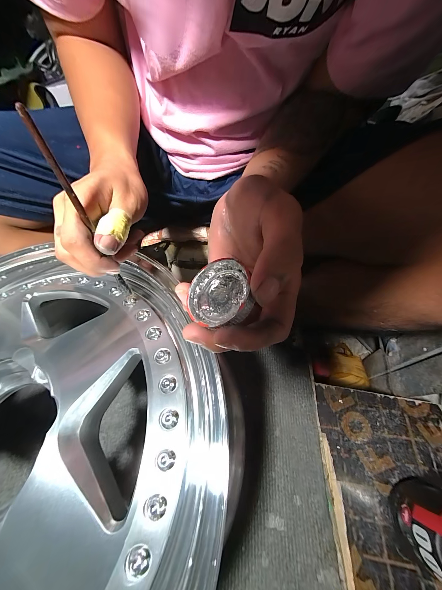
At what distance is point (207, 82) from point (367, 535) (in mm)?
584

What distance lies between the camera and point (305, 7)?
6.46 inches

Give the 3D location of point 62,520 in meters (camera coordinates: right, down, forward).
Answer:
(-0.114, 0.162, 0.152)

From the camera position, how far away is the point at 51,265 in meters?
0.31

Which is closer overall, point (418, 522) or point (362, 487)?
point (418, 522)

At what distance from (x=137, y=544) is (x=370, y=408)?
34.2cm

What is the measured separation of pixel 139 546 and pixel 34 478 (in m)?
0.10

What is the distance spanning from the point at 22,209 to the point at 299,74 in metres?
0.38

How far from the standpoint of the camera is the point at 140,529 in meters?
0.15

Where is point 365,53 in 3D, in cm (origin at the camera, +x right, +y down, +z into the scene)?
(12.9, -21.5, 18.8)

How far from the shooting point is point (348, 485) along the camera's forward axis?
28.5 cm

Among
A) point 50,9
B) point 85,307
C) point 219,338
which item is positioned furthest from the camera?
point 85,307

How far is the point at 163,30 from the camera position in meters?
0.20

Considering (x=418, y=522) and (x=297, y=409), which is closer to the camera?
(x=418, y=522)

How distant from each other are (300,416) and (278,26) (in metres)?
0.45

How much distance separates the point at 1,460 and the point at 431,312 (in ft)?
2.07

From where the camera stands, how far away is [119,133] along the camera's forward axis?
0.25 meters

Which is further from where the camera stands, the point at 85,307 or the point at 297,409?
the point at 85,307

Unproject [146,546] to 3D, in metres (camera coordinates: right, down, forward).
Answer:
(-0.052, 0.175, 0.147)

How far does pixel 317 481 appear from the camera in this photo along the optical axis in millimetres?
283

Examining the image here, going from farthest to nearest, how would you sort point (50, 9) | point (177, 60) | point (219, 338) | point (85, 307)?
point (85, 307) > point (50, 9) > point (177, 60) > point (219, 338)

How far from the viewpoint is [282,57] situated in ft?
0.73

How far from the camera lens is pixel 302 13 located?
16.9cm
